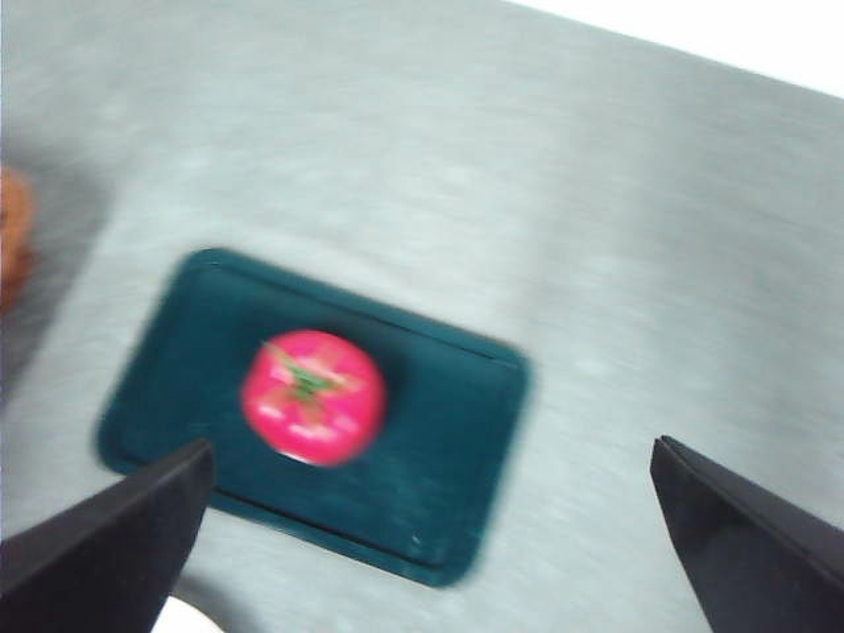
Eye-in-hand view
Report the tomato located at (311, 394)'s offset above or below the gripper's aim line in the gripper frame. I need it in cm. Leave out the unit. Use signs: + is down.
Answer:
9.4
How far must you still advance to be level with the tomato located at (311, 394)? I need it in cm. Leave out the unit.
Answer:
19.6
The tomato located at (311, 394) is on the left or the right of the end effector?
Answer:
left
